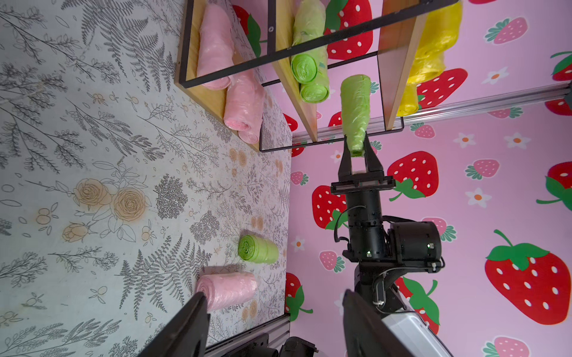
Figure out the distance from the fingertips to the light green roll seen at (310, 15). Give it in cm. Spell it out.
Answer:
Thirty-nine centimetres
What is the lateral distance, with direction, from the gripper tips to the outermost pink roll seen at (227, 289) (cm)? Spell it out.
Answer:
Left nine centimetres
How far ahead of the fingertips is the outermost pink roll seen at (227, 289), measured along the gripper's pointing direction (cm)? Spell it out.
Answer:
Seventeen centimetres
